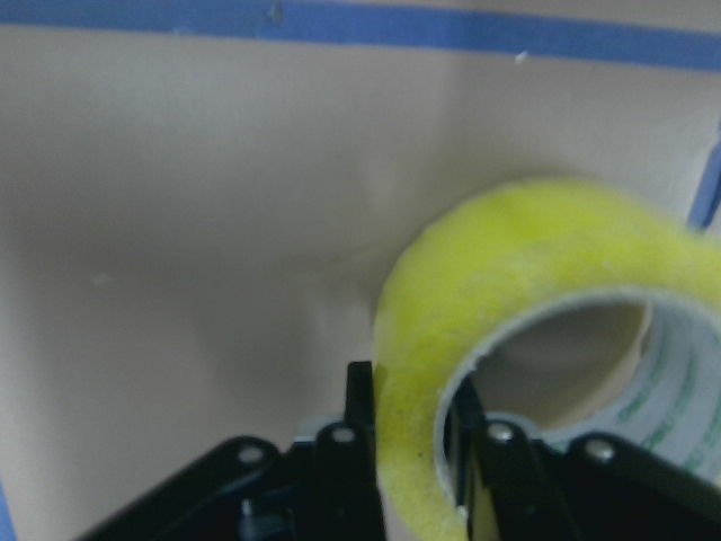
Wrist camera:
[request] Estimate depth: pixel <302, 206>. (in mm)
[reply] 162mm
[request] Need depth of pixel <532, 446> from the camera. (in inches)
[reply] 4.2in
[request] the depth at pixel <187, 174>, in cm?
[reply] 15.5cm
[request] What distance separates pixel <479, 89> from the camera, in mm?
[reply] 152mm
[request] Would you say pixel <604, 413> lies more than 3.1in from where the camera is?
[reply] yes
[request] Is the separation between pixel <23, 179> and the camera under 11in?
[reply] yes
